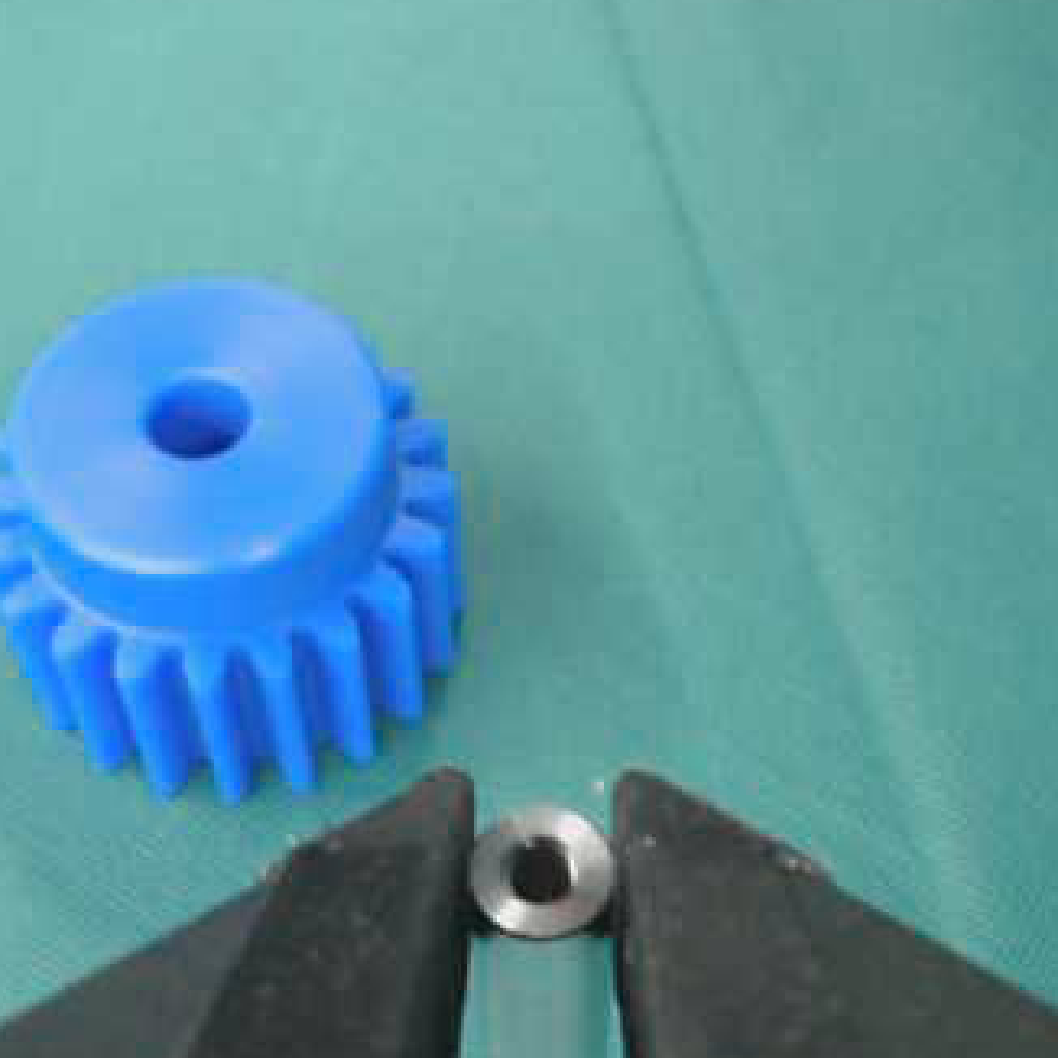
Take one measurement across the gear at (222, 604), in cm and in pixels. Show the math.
Physical span: about 7.0 cm
Endpoints: (199, 282), (237, 797)
Span in the image = sqrt((237 - 199)^2 + (797 - 282)^2) = 516 px
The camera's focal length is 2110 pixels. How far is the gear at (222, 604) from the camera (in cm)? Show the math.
Depth = focal length * physical span / span in the image = 2110 * 7.0 / 516 = 28.6 cm
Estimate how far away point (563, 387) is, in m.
0.33
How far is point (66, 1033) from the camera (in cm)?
10.1
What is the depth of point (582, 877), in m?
0.15
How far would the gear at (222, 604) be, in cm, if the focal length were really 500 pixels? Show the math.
Depth = focal length * physical span / span in the image = 500 * 7.0 / 516 = 6.8 cm
